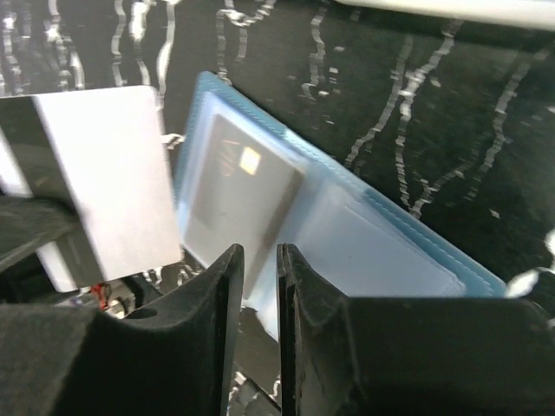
> Checking alignment with the white credit card at x=83, y=149: does the arm go left or right?
Looks like left.
> How far should the end effector advance along its axis to be level with the blue card holder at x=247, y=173?
31 mm in the pointing direction.
> Give the along-axis distance from the fingertip plane to the white credit card at x=83, y=149.
Approximately 9 mm.
> How far do I need to slide sideways to line up with the blue card holder?
Just about 5 mm left.
